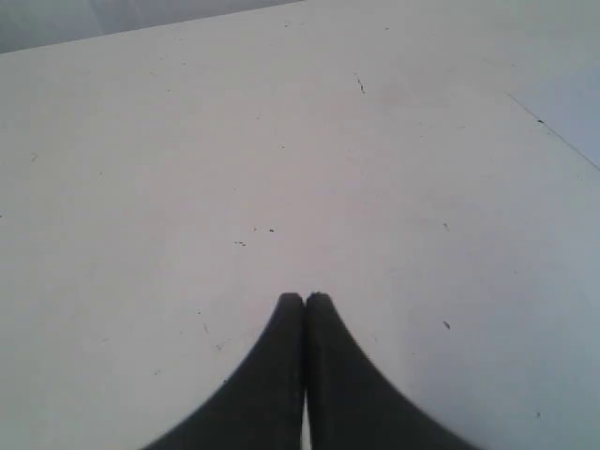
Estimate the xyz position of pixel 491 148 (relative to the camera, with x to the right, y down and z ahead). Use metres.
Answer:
(0.150, -0.043, 0.360)

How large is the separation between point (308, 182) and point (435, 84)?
0.590ft

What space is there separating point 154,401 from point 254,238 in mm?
119

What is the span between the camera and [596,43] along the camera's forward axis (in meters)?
0.465

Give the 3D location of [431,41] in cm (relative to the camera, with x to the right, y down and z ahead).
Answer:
(14.8, -18.1, 51.7)

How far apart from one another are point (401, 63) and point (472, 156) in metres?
0.172

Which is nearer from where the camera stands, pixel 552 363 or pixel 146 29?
pixel 552 363

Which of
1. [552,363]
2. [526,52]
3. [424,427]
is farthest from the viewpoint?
[526,52]

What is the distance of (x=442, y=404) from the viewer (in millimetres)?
222

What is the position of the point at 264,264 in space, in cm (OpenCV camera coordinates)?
(-2.2, 3.9, 29.9)

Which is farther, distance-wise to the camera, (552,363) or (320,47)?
(320,47)

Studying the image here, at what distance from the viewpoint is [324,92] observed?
461 millimetres

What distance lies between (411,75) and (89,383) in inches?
15.10

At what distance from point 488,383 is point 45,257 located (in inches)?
11.69

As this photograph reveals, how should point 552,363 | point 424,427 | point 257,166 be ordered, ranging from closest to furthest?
point 424,427
point 552,363
point 257,166

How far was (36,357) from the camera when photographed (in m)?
0.269

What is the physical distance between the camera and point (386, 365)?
0.239m

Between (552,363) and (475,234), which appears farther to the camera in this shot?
(475,234)

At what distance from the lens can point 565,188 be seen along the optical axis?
0.319 m

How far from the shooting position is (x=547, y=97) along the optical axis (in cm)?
40.4

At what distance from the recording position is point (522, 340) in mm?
241

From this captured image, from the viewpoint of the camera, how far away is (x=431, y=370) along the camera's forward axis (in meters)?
0.234

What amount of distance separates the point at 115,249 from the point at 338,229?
15.8 cm
